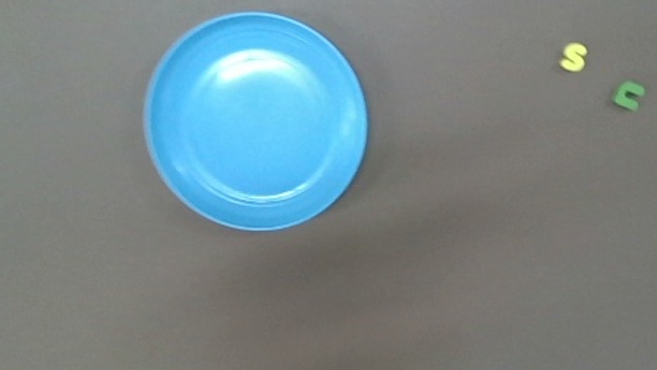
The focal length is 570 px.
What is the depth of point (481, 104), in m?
0.538
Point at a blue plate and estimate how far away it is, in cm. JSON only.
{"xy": [255, 125], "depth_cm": 52.9}
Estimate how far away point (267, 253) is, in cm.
56.2
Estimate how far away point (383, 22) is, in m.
0.517
